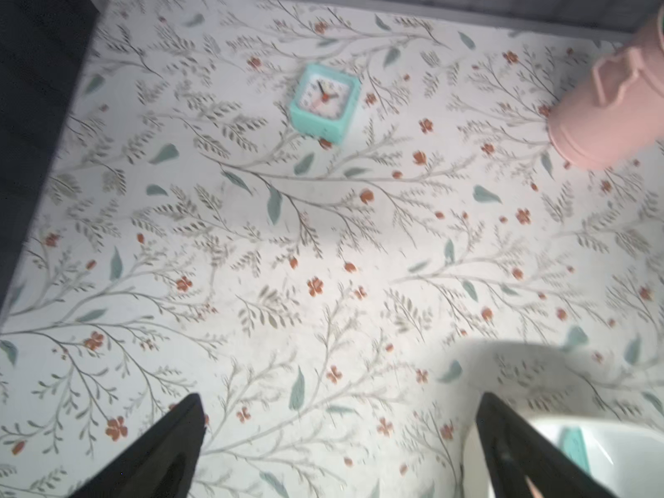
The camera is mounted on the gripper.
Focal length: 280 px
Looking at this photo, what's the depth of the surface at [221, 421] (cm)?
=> 25.1 centimeters
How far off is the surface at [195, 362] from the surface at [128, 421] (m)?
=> 0.070 meters
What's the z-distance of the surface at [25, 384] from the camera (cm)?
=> 25.4 centimeters
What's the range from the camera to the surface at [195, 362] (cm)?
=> 26.1 centimeters
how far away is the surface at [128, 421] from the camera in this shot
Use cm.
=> 25.0 centimeters
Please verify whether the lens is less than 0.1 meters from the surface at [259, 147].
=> no
